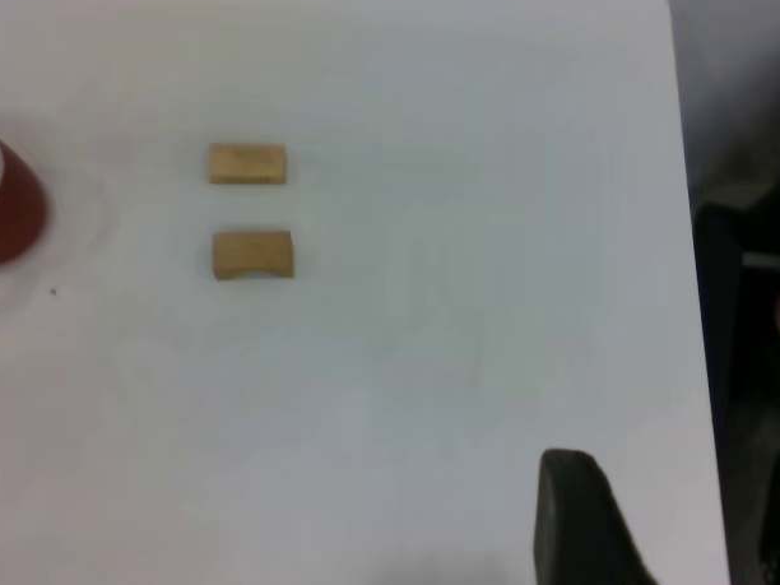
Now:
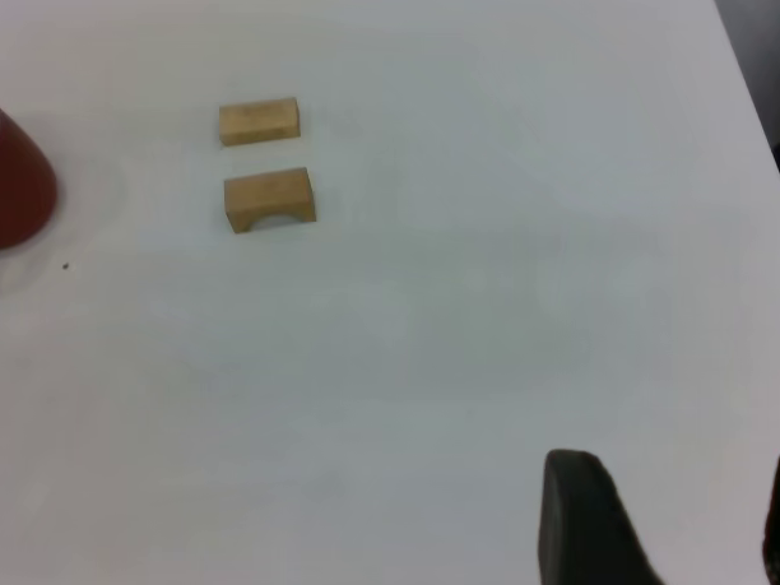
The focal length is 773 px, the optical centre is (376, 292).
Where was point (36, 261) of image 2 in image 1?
[25, 283]
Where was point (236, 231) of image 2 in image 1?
[218, 278]
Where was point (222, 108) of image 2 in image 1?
[212, 146]
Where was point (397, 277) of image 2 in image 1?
[359, 343]
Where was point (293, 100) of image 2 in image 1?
[282, 147]
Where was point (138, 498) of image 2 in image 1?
[114, 528]
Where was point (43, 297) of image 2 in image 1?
[32, 321]
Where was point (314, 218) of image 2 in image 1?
[292, 275]
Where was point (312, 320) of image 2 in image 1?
[280, 376]
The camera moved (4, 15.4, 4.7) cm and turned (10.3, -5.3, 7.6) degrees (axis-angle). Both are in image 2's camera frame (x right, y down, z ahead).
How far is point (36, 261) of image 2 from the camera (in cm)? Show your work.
Same point in image 1: (25, 283)
Lens distortion: small
Corrected for the turn = (25, 283) rotated by (-10.3, 5.3, -7.6) degrees = (113, 462)
Parallax in y = 462 - 261 = 201 px
Pixels from centre = 462 - 292 = 170 px
Depth = (focal length × move down - pixels from centre × move ahead) / parallax = (773 × 15.4 - 170 × 4.7) / 201 = (11904.2 - 799) / 201 = 11105.2 / 201 = 55.2 cm
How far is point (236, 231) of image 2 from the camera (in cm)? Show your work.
Same point in image 1: (218, 278)
Lens distortion: small
Corrected for the turn = (218, 278) rotated by (-10.3, 5.3, -7.6) degrees = (298, 433)
Parallax in y = 433 - 231 = 202 px
Pixels from centre = 433 - 292 = 141 px
Depth = (focal length × move down - pixels from centre × move ahead) / parallax = (773 × 15.4 - 141 × 4.7) / 202 = (11904.2 - 662.7) / 202 = 11241.5 / 202 = 55.7 cm
